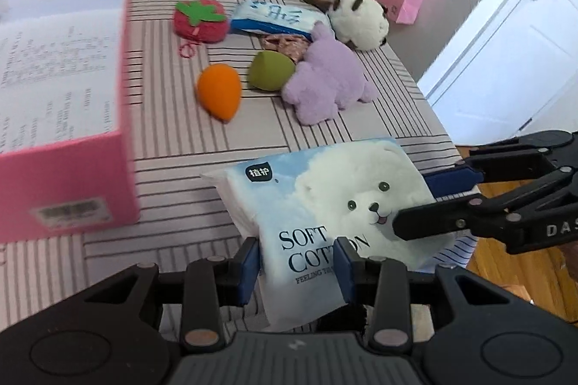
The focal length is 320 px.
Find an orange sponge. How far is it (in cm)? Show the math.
Pixel: (219, 87)
Endpoints: (209, 112), (231, 66)
Span in the image = √((231 - 209)² + (112 - 66)²) = 51 px
Physical span ≈ 4.3 cm
Depth = focal length × physical span / span in the image = 320 × 4.3 / 51 = 27.0 cm
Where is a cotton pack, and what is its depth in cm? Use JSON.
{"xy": [300, 200], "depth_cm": 16.8}
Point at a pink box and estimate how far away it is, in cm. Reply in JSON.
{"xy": [41, 157], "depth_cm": 10.7}
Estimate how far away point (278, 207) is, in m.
0.159
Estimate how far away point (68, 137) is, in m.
0.209
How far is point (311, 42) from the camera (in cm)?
32.8
